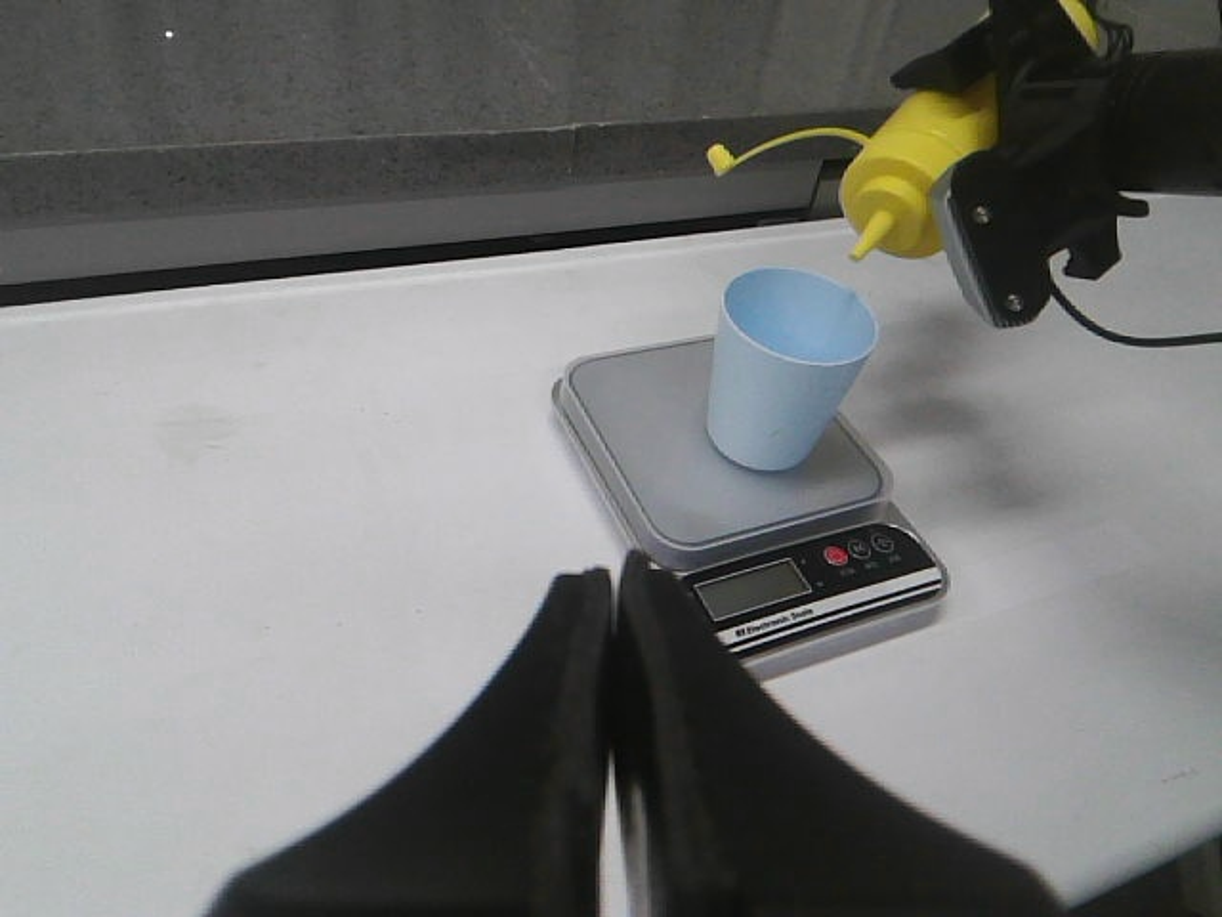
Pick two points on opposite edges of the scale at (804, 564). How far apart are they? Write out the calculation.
Physical size ≈ 20.7 cm
Edges: (621, 352), (882, 639)
Apparent size = √((882 − 621)² + (639 − 352)²) = 388 px
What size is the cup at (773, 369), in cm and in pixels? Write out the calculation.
Physical size ≈ 10.0 cm
Edges: (730, 457), (820, 276)
Apparent size = √((820 − 730)² + (457 − 276)²) = 202 px
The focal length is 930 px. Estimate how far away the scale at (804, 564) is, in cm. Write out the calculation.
Depth = focal length × physical size / apparent size = 930 × 20.7 / 388 = 49.6 cm
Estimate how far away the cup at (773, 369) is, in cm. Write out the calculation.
Depth = focal length × physical size / apparent size = 930 × 10.0 / 202 = 46.0 cm
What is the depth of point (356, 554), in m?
0.454
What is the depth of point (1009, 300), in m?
0.390
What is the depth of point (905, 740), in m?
0.418
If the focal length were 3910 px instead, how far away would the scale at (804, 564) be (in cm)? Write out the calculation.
Depth = focal length × physical size / apparent size = 3910 × 20.7 / 388 = 208.6 cm
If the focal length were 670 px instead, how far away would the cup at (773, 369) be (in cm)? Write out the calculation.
Depth = focal length × physical size / apparent size = 670 × 10.0 / 202 = 33.2 cm
